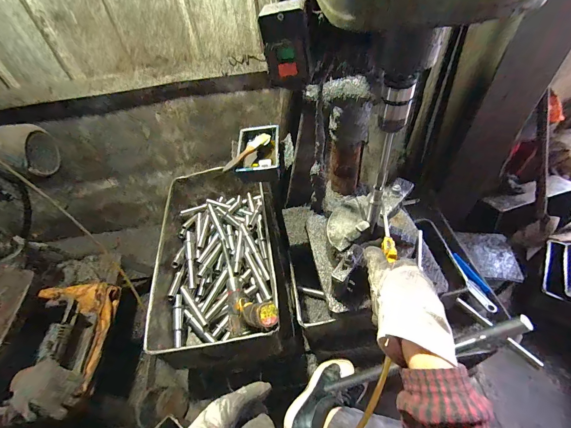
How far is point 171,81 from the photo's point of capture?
1.222 metres

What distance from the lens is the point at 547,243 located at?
1444 mm

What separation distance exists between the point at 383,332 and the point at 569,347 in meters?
1.519

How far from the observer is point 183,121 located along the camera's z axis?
1.406 meters

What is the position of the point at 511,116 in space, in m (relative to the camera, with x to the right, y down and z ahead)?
(0.781, -0.338, 1.016)

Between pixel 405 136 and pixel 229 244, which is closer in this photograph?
pixel 229 244

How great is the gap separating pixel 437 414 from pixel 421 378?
0.034 metres

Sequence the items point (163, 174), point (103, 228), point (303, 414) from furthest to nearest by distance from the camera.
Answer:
1. point (103, 228)
2. point (163, 174)
3. point (303, 414)

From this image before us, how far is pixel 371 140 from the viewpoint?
1.658 m

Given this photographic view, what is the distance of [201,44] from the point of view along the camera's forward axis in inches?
44.06

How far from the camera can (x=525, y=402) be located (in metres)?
1.206

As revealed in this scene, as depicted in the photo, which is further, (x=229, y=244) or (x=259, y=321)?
(x=229, y=244)

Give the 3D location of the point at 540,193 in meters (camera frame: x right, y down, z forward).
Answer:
(1.140, -0.092, 1.314)

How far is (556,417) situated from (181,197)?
1713 mm

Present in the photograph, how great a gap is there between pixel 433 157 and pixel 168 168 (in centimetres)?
137.6

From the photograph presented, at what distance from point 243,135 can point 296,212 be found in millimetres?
645

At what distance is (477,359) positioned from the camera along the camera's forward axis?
3.125 feet

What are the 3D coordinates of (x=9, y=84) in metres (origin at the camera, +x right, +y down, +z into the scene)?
(-1.055, -0.497, 1.126)

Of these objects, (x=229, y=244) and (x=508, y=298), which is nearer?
(x=229, y=244)

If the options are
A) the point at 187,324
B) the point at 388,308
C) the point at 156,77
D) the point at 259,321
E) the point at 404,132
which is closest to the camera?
the point at 388,308

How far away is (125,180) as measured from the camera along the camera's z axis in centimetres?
165.5

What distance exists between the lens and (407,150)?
141.0 centimetres

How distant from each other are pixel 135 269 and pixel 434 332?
179.4cm
